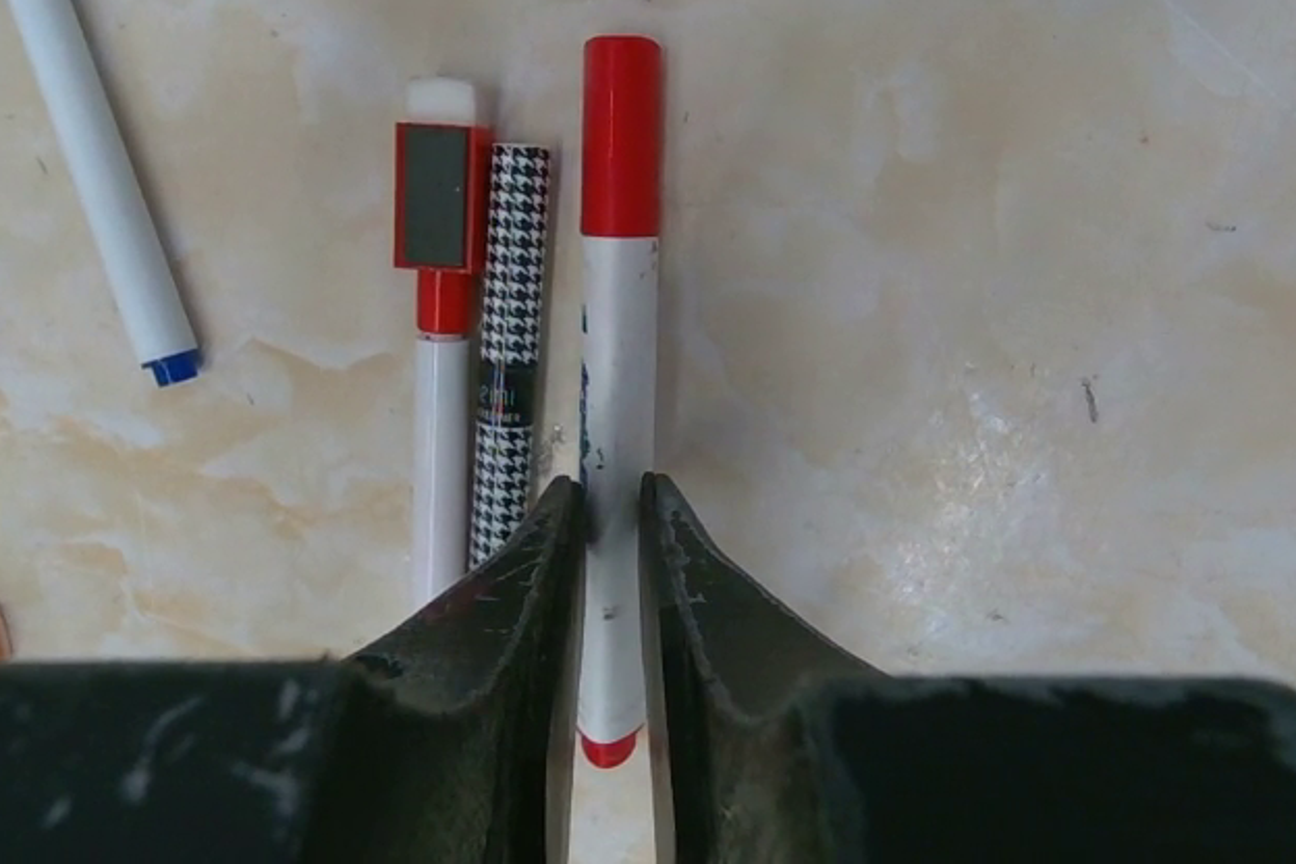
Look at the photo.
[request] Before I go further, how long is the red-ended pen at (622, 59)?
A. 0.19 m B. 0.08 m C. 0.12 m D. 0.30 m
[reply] C.
